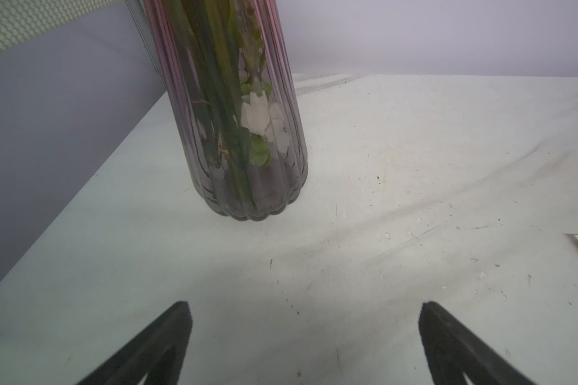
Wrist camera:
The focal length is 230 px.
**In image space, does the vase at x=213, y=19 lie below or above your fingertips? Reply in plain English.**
The vase at x=213, y=19 appears above the fingertips in the frame.

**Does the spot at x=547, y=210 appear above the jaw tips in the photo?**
Yes.

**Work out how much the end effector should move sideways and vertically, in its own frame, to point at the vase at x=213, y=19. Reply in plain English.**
You'd move 47 mm to the left and 104 mm up.

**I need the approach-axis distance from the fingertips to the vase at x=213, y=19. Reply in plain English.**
About 74 mm along the axis.

